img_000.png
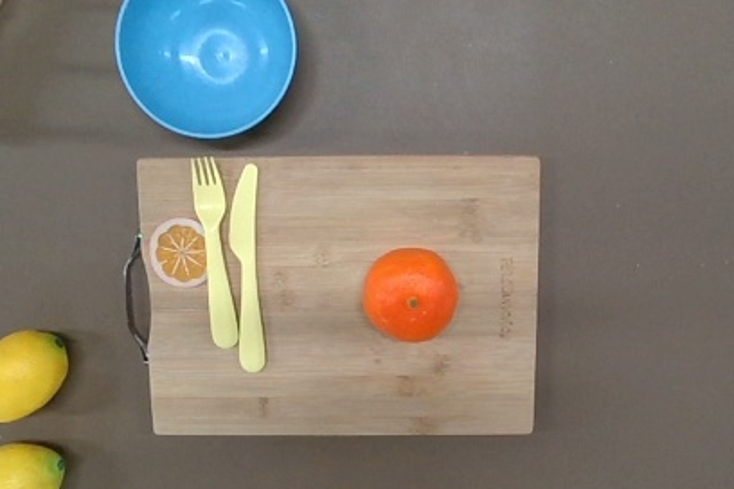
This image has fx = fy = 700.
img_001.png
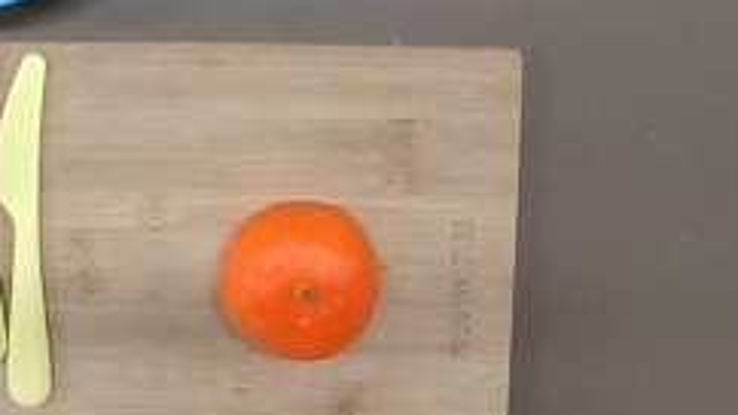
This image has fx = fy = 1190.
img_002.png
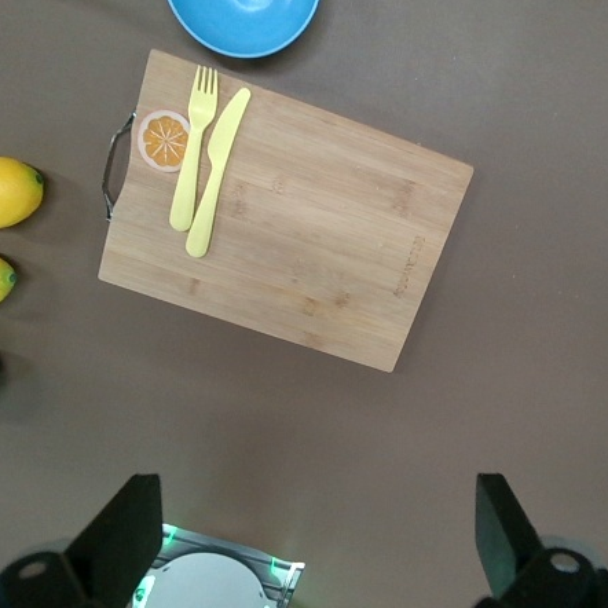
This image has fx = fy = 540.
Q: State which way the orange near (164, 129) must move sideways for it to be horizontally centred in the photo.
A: Right
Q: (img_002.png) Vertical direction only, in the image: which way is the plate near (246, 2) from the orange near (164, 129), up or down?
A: Up
